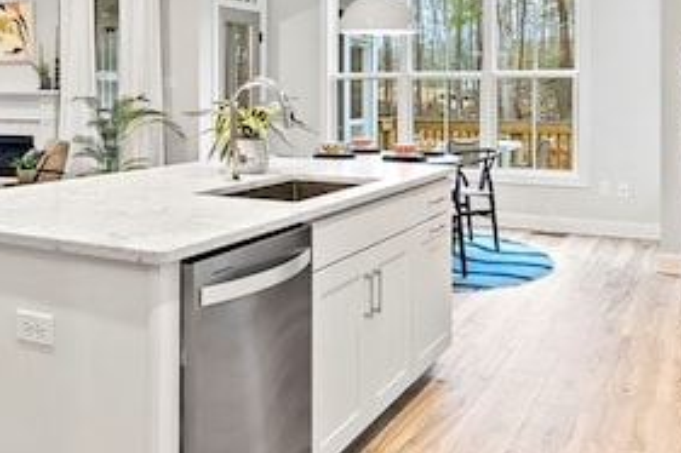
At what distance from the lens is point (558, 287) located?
5.44 metres

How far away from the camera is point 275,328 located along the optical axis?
2.22 m

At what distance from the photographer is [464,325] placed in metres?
4.56

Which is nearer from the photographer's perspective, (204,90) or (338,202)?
(338,202)

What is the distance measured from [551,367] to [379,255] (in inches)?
54.9

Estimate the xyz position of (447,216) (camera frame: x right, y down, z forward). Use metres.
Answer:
(0.47, -0.06, 3.69)

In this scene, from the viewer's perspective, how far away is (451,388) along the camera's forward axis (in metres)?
3.63

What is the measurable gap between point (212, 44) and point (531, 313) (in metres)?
4.02

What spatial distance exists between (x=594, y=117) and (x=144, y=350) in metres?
6.09

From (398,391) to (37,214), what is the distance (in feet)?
5.24

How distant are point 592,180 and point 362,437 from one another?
4.84 meters

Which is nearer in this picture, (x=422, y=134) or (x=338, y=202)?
(x=338, y=202)

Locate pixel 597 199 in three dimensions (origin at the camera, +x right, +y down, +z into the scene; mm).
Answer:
(2221, -265, 7282)

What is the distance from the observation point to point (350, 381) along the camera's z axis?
2771mm

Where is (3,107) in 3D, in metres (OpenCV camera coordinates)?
(-3.74, -1.31, 8.51)

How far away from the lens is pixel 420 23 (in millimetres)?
7796

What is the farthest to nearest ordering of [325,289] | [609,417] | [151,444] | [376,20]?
[376,20], [609,417], [325,289], [151,444]

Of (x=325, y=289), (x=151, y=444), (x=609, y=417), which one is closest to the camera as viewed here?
(x=151, y=444)

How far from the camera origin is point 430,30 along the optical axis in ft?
25.5

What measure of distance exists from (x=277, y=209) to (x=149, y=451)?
2.66 feet

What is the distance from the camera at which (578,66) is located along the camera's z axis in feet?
23.5

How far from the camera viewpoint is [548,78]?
7353 millimetres

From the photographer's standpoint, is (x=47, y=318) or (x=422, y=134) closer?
(x=47, y=318)
